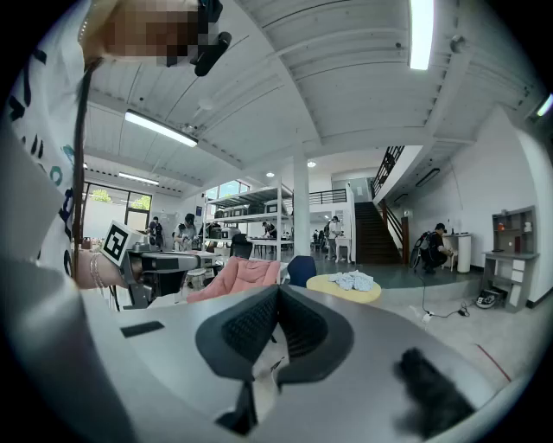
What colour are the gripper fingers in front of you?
The gripper fingers are black.
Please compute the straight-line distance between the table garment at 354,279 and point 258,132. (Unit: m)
2.56 meters
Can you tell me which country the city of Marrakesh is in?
Marrakesh is in Morocco.
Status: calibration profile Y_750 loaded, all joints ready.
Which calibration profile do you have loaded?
The loaded calibration profile is Y_750.
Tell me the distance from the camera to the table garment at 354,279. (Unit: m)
0.87 meters
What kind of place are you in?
I'm in a large indoor workspace with a high white ceiling and several people in the background.
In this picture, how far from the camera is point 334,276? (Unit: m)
1.06 meters
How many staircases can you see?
One staircase.
